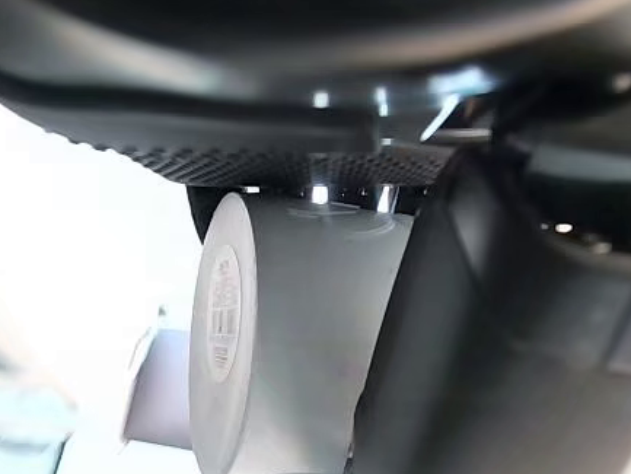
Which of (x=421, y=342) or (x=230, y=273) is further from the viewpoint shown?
(x=230, y=273)

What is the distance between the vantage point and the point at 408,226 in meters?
0.094

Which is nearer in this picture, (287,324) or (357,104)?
(357,104)

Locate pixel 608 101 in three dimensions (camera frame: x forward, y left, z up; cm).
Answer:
(5.0, -3.1, 1.4)

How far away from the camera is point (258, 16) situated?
4.8cm

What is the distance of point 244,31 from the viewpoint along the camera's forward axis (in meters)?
0.049

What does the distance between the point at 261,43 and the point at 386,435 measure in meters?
0.052

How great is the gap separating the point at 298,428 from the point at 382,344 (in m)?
0.025

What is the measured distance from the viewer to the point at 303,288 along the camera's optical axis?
79 mm

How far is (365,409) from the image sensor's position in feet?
0.215

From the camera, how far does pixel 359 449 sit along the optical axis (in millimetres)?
66

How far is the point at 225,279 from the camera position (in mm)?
89

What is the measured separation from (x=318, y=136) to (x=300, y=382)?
0.042 m

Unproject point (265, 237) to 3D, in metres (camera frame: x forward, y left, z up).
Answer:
(0.082, 0.009, 0.000)

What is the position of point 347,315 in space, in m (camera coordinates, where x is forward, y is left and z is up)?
(0.079, -0.006, -0.015)

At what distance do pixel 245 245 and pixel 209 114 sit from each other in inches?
1.23

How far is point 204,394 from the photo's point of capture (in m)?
0.091

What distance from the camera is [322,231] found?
8.6 cm

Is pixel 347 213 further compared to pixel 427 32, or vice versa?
pixel 347 213

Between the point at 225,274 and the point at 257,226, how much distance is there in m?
0.014
